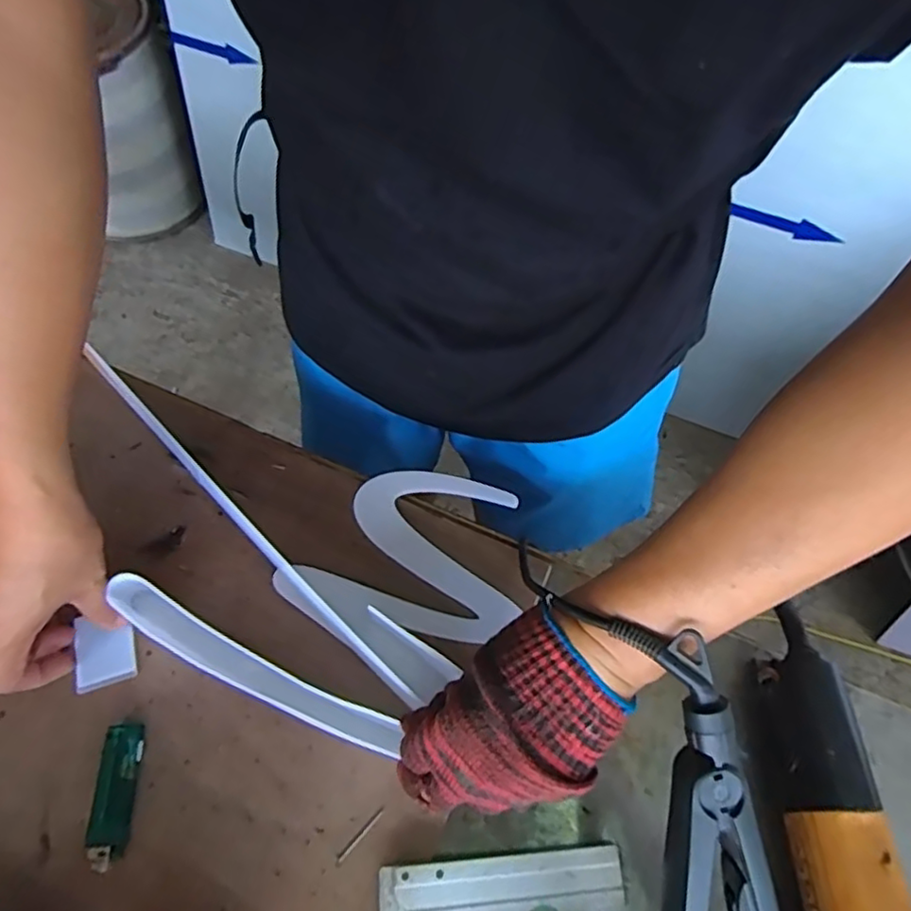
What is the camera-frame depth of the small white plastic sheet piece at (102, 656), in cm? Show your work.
Edge pixels: (83, 618), (83, 694)
Real span across the line of sight ≈ 5.3 cm
Span in pixels = 694 − 618 = 76 px
Focal length ≈ 630 px
Depth = focal length × real span ÷ span in pixels = 630 × 5.3 ÷ 76 = 43.9 cm
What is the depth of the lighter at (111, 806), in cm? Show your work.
Edge pixels: (129, 721), (100, 873)
Real span across the line of sight ≈ 9.9 cm
Span in pixels = √((129 − 100)² + (873 − 721)²) = 155 px
Depth = focal length × real span ÷ span in pixels = 630 × 9.9 ÷ 155 = 40.2 cm
